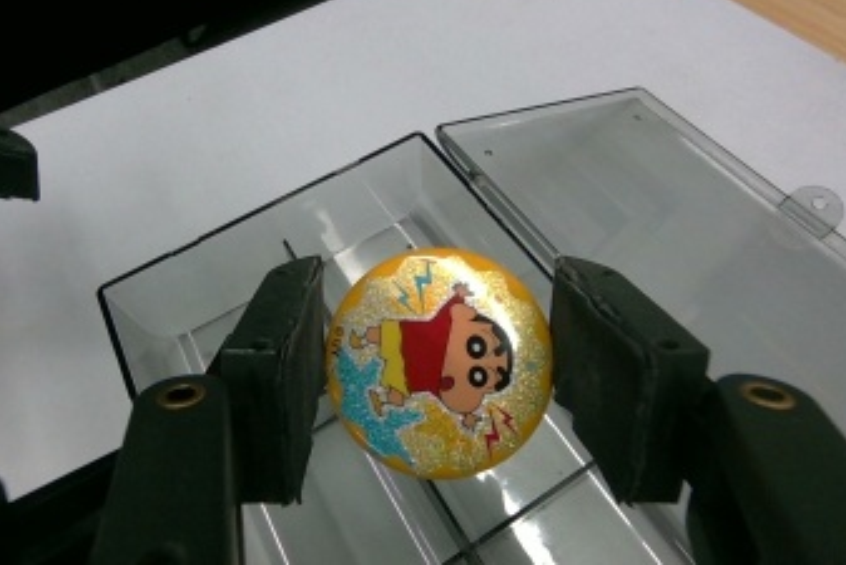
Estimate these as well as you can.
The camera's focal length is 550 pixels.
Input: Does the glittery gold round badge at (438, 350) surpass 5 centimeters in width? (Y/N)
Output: N.
